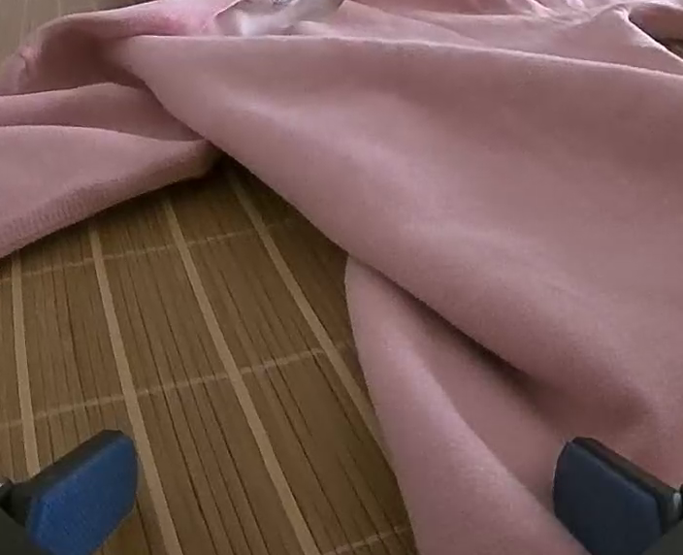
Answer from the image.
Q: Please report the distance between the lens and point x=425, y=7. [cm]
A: 41.9
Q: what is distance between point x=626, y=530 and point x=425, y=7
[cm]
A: 37.4
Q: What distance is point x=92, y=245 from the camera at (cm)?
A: 24.5
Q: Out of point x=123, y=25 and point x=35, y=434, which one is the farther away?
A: point x=123, y=25
